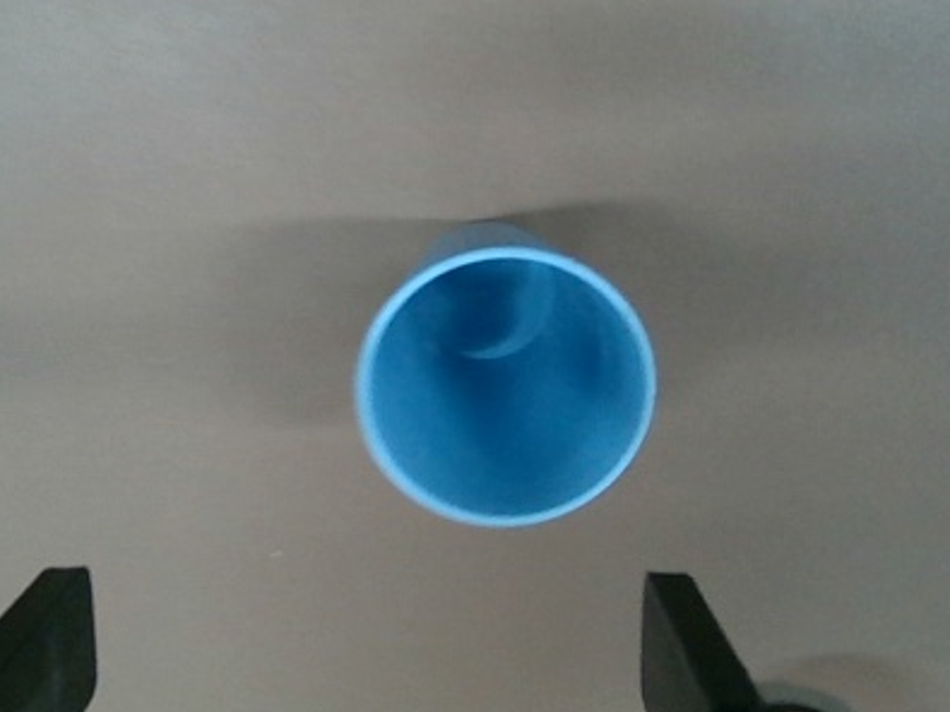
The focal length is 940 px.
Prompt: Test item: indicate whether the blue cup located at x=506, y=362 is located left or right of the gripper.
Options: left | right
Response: right

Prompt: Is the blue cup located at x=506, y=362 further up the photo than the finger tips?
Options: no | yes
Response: yes

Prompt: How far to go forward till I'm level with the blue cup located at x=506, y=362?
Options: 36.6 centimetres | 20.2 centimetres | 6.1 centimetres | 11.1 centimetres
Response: 20.2 centimetres

